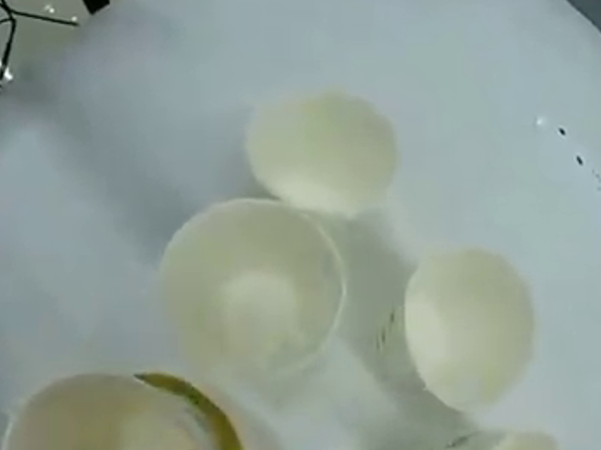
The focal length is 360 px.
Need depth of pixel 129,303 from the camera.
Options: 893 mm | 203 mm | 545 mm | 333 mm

203 mm

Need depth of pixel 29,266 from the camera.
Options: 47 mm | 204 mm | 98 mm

204 mm

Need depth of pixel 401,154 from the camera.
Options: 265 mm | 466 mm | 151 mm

265 mm

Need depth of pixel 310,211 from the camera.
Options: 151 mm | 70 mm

151 mm

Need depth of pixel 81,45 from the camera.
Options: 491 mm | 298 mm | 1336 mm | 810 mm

298 mm

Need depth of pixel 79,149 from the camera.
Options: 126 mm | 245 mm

245 mm

